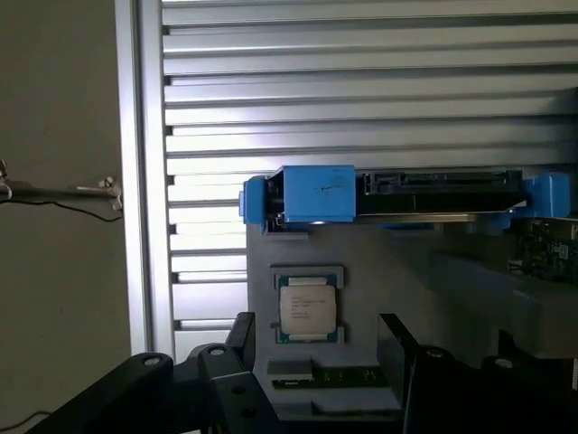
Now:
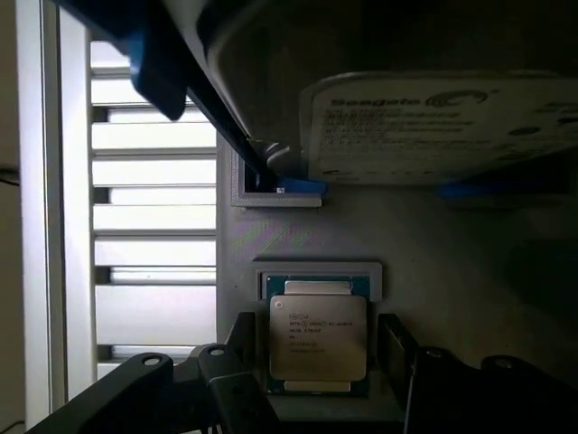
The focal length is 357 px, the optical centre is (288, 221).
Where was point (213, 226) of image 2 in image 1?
[243, 246]
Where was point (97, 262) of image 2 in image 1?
[173, 270]
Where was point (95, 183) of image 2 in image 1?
[170, 222]
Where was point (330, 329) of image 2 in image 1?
[315, 304]
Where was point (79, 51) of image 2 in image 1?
[159, 141]
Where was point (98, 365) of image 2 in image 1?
[175, 333]
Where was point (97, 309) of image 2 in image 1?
[174, 298]
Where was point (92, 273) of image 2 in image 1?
[170, 276]
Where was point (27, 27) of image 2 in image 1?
[127, 127]
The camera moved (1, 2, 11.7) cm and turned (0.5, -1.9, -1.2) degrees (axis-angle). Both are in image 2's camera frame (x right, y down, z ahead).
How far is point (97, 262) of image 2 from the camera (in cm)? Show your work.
Match in image 1: (173, 270)
Lens distortion: small
With the camera's turn undone = (173, 270) rotated by (-0.5, 1.9, 1.2) degrees = (185, 270)
Disparity in x = 185 - 97 = 88 px
Pixels from centre = 185 - 288 = -103 px
Depth = (focal length · move right - pixels from centre · move ahead) / disparity = (357 · 1 - (-103) · 11.7) / 88 = (357 - (-1205.1)) / 88 = 1562.1 / 88 = 17.8 cm
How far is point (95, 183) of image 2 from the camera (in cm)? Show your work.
Match in image 1: (170, 222)
Lens distortion: small
With the camera's turn undone = (170, 222) rotated by (-0.5, 1.9, 1.2) degrees = (183, 223)
Disparity in x = 183 - 95 = 88 px
Pixels from centre = 183 - 288 = -105 px
Depth = (focal length · move right - pixels from centre · move ahead) / disparity = (357 · 1 - (-105) · 11.7) / 88 = (357 - (-1228.5)) / 88 = 1585.5 / 88 = 18.0 cm
